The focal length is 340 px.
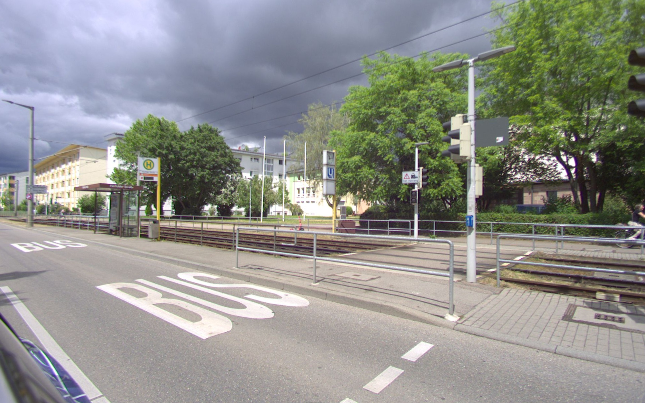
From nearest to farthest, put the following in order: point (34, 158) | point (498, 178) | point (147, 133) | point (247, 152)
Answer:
point (498, 178)
point (34, 158)
point (147, 133)
point (247, 152)

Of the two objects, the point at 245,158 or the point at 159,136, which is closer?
the point at 159,136

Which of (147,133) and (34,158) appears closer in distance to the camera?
(34,158)

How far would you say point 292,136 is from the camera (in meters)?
43.1

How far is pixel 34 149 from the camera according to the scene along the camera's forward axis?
90.2ft

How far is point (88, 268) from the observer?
8.26 metres

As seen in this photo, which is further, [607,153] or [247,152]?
[247,152]

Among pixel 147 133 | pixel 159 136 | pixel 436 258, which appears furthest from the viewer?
pixel 147 133

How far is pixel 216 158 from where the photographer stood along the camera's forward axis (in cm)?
3823

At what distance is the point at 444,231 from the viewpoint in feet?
58.7

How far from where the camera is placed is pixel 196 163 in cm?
3781

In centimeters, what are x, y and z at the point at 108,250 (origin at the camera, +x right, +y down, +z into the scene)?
(-730, 171, 1171)

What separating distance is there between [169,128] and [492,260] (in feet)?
137

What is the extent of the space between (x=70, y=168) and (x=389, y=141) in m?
83.4

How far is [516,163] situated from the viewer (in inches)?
880

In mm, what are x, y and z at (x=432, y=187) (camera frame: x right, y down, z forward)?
(5669, -613, 16527)

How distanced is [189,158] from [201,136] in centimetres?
490

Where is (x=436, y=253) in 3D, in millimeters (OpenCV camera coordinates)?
(3779, 1653, 10657)

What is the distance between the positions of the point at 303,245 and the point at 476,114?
991 centimetres

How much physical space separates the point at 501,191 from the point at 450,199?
10.9ft

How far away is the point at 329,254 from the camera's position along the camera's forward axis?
39.2 ft

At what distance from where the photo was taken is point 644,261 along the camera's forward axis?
950 centimetres

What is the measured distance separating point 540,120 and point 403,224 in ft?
27.2
